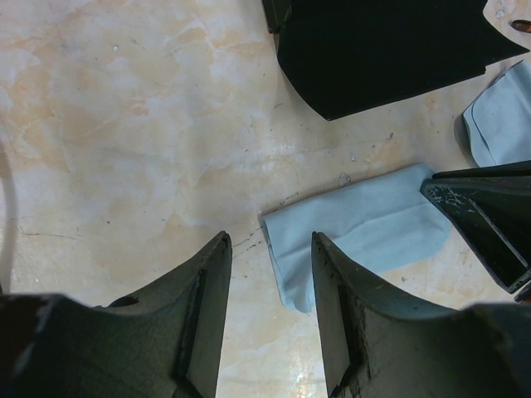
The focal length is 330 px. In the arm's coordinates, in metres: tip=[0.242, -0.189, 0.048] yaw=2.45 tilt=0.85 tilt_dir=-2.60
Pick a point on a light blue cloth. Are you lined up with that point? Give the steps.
Light blue cloth: at (378, 219)
Where the gripper would land if lowered straight down: (250, 228)
Error right in the picture: about 0.089 m
Error up in the picture: about 0.001 m
Picture right, in the arm's axes = (cos(yaw), sin(yaw)) = (cos(2.45), sin(2.45)) = (-0.770, 0.638)
Picture up, in the arm's axes = (-sin(yaw), cos(yaw)) = (-0.638, -0.770)
Move = error right * picture right + error up * picture up = 0.089 * (-0.770, 0.638) + 0.001 * (-0.638, -0.770) = (-0.069, 0.056) m
New position = tip + move = (0.242, -0.189) + (-0.069, 0.056) = (0.173, -0.133) m
Distance to move = sqrt((-0.069)^2 + 0.056^2) = 0.089 m
Lined up (within 0.02 m)? 0.089 >= 0.02, so no
